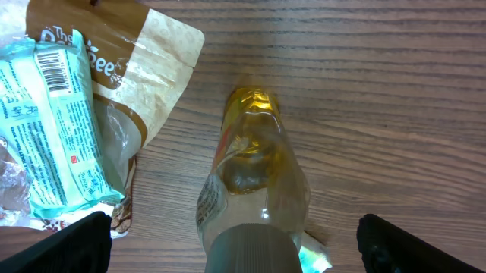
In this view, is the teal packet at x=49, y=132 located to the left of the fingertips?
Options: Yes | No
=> Yes
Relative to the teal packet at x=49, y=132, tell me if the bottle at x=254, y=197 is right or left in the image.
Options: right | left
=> right
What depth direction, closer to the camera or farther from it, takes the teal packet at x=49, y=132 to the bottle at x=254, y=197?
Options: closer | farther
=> closer
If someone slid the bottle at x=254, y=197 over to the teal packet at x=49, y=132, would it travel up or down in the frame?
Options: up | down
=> up
